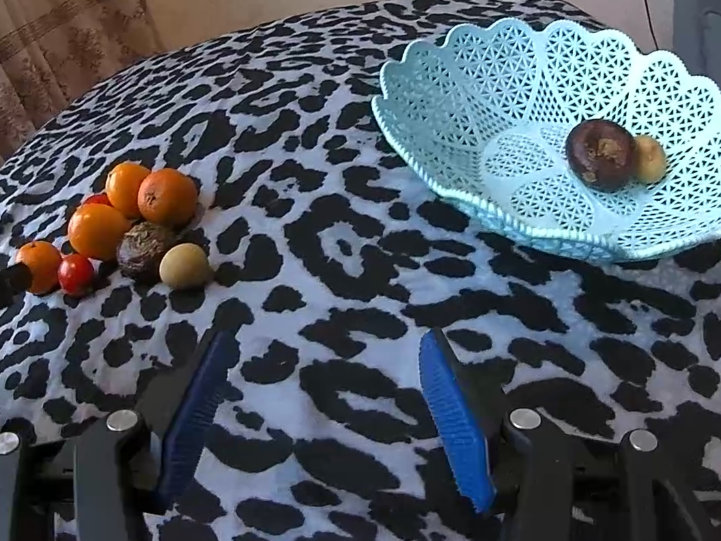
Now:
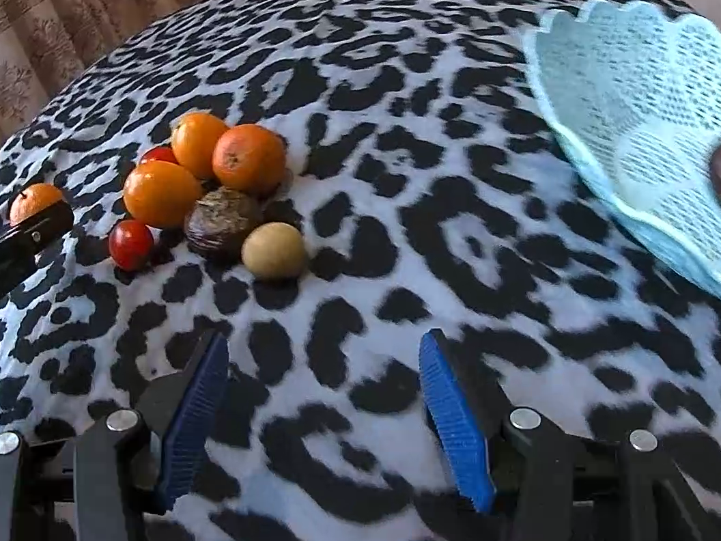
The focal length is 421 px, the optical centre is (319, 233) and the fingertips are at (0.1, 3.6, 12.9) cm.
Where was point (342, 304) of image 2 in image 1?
[237, 302]
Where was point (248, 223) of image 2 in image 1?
[164, 247]
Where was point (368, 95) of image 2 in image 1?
[267, 137]
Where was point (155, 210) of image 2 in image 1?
[92, 243]
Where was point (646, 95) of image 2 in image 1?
[516, 102]
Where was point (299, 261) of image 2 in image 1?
[203, 273]
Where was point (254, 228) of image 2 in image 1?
[167, 250]
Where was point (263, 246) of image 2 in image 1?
[172, 262]
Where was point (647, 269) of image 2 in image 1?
[504, 247]
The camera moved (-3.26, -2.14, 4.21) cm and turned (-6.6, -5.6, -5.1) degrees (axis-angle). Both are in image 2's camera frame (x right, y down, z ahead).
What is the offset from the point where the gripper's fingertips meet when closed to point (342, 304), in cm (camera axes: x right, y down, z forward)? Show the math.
In image 1: (237, 302)
Lens distortion: small
With the camera's turn undone = (237, 302) rotated by (6.6, 5.6, 5.1) degrees = (276, 247)
Parallax in x = 276 − 342 = -66 px
Pixels from centre = 276 − 319 = -43 px
Depth = (focal length × move right − pixels from centre × move ahead) / parallax = (421 × (-3.26) − (-43) × 4.21) / (-66) = (-1372.46 − (-181.03)) / (-66) = -1191.43 / (-66) = 18.1 cm
Right of the camera = (x − centre x) × depth / focal length = (342 − 319) × 18.1 / 421 = 1.0 cm
Down from the camera = (y − centre y) × depth / focal length = (304 − 233) × 18.1 / 421 = 3.1 cm
Offset = (right, down, depth) − fingertips = (1.0, 3.1, 18.1) − (0.1, 3.6, 12.9) = (0.9, -0.5, 5.2) cm
Would closing now pinch that exact spot? no
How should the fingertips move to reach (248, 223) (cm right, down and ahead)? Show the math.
In image 1: (164, 247)
Lens distortion: too large to triangulate
Estimated depth ≈ 19.8 cm
Right of the camera = (x − centre x) × depth / focal length = (248 − 319) × 19.8 / 421 = -3.3 cm
Down from the camera = (y − centre y) × depth / focal length = (223 − 233) × 19.8 / 421 = -0.5 cm
Offset = (right, down, depth) − fingertips = (-3.3, -0.5, 19.8) − (0.1, 3.6, 12.9) = (-3.4, -4.1, 6.9) cm
Would closing now pinch that exact spot? no
